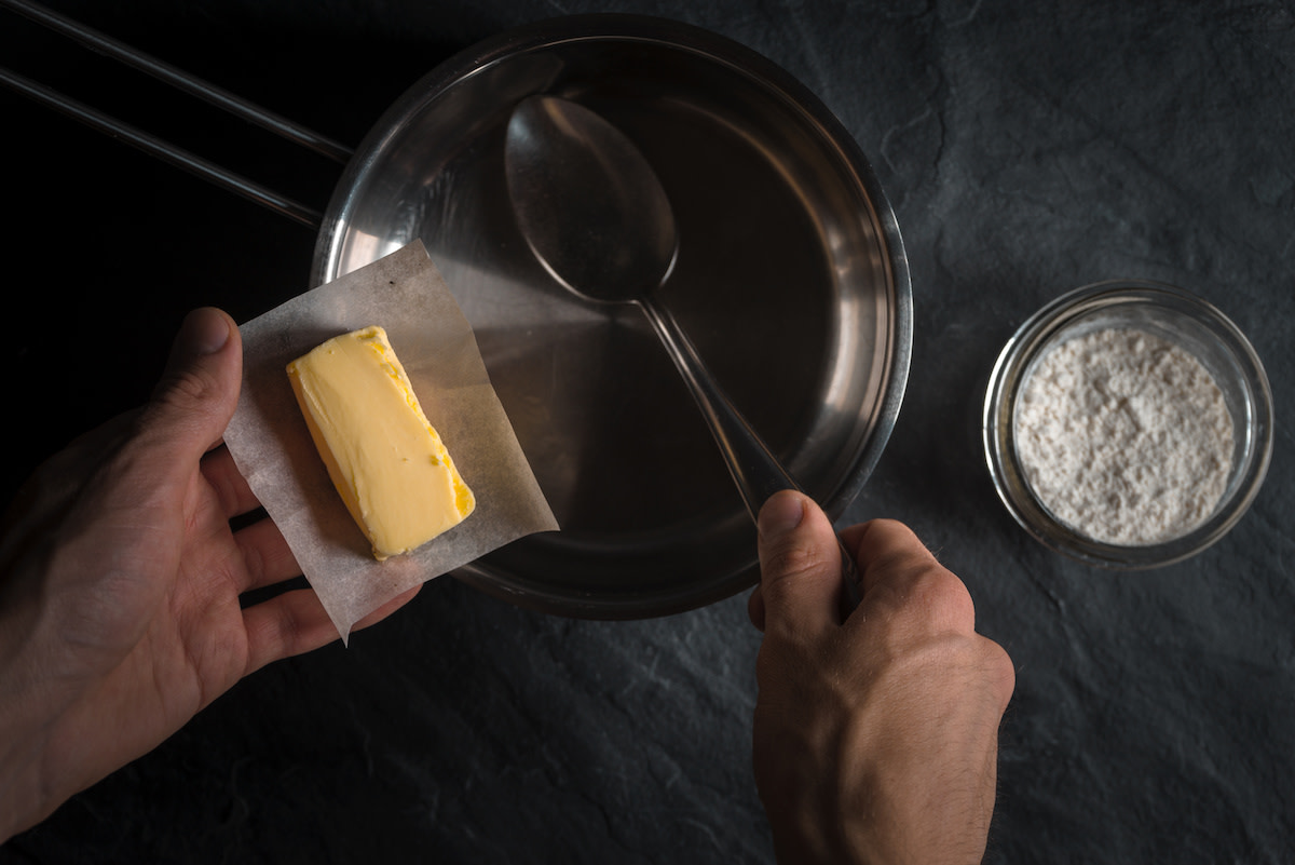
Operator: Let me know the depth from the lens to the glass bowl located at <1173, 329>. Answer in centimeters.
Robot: 39.5 centimeters
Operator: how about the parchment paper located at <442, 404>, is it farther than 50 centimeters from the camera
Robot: no
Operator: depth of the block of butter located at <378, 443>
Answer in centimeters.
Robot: 32.6 centimeters
